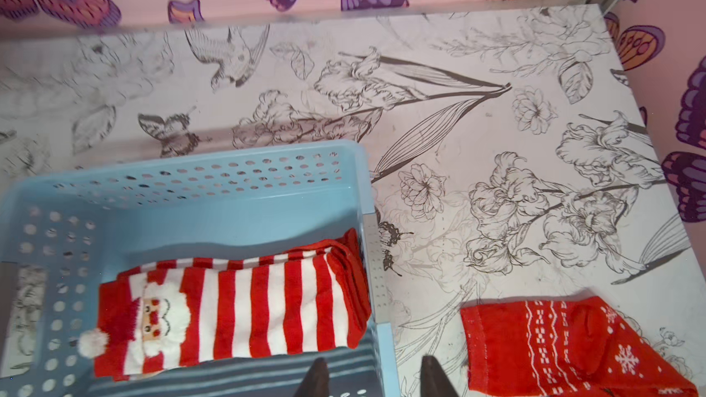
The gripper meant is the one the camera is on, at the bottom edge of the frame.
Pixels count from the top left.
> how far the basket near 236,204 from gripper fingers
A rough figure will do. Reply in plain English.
The distance separating the basket from the fingertips is 270 mm.
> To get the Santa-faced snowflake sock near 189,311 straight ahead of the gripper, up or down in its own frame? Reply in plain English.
To aim directly at the Santa-faced snowflake sock near 189,311, the end effector must shift, in its own frame, down.
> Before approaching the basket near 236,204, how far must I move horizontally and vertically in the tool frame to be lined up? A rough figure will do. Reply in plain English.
The alignment correction needed for the basket near 236,204 in the gripper frame is 155 mm left and 41 mm down.
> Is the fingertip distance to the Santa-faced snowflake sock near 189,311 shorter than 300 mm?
Yes.
